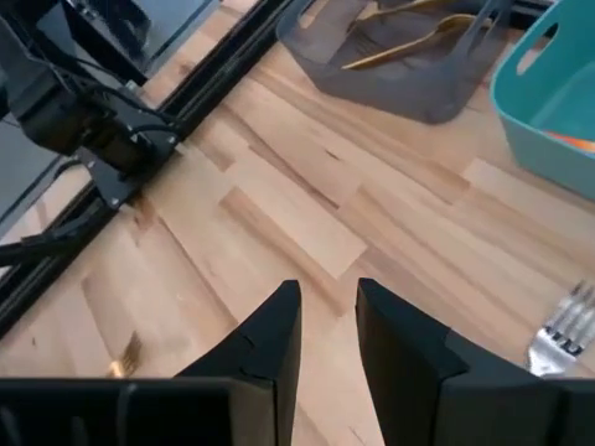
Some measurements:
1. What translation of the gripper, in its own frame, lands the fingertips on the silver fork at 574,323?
right 0.174 meters, down 0.098 meters and forward 0.128 meters
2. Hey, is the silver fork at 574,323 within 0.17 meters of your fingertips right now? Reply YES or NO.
NO
